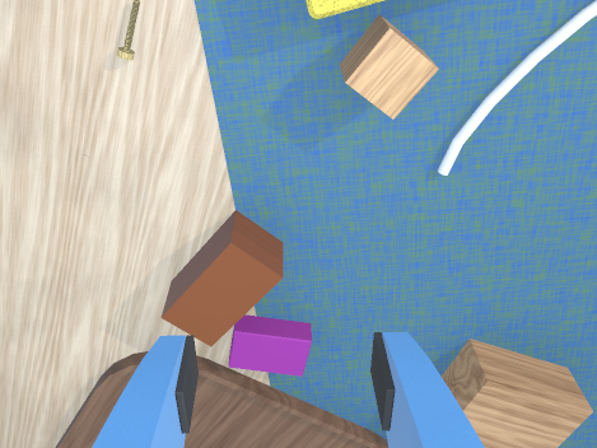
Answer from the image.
Q: What's the range from the camera to the bolt seen at (x=126, y=50)? Roughly is fine.
A: 23 cm
Q: As seen in the photo, which lies farther from the camera: the block seen at (x=224, y=279) or the cube seen at (x=387, y=68)?
A: the block
Q: distance from camera to point (x=516, y=233)? Roughly is fine.
A: 29 cm
Q: the depth at point (x=455, y=362)? Roughly is fine.
A: 33 cm
Q: What is the depth value of point (x=231, y=153)? Roughly is fine.
A: 26 cm
